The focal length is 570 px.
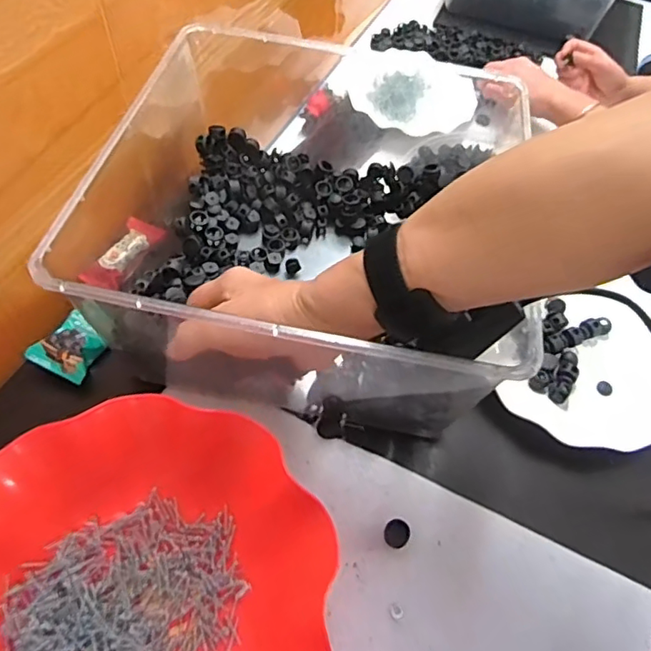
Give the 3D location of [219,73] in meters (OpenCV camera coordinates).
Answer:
(-0.144, -0.342, 0.762)

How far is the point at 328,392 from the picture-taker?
0.446m

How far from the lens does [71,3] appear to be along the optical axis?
1.243 feet

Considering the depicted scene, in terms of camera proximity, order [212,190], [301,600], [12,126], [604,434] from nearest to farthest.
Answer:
[301,600]
[12,126]
[604,434]
[212,190]

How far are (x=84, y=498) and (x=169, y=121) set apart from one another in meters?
0.382

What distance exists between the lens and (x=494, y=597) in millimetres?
371

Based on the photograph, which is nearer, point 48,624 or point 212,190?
point 48,624

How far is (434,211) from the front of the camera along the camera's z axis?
286mm

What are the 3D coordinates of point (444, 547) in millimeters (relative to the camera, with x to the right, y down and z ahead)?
(80, 149, 386)

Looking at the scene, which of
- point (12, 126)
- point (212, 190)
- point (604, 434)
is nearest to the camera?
point (12, 126)

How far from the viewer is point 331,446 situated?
0.420m

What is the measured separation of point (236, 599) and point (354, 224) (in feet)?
1.110

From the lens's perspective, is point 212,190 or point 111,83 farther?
point 212,190

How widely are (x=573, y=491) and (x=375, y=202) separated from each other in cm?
30.7

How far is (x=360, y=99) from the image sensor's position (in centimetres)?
80.5

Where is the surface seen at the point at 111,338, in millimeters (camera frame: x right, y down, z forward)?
(-148, 9, 398)

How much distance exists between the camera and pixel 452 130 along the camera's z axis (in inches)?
31.33

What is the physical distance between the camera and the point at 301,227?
53.7 centimetres

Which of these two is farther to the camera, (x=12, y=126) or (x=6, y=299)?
(x=6, y=299)

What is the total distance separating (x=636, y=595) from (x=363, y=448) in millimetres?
200

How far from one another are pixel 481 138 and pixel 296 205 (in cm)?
36.1

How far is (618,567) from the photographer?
0.421 m

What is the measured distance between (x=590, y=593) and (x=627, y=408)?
14.8 cm
